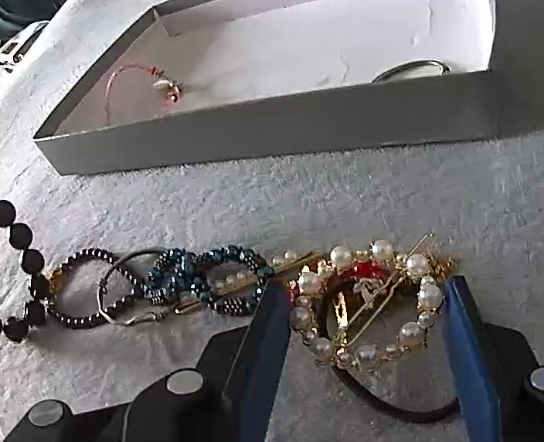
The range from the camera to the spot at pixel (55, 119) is 12.6 in.
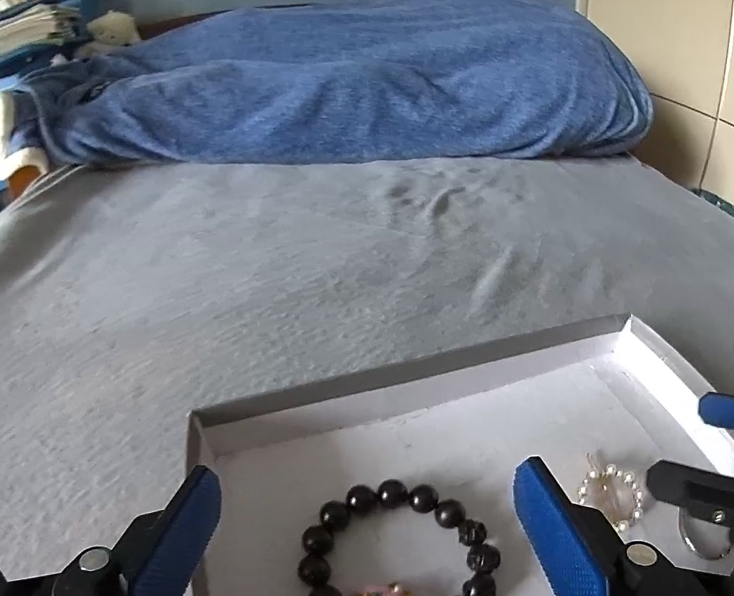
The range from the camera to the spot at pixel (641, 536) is 6.5 in.
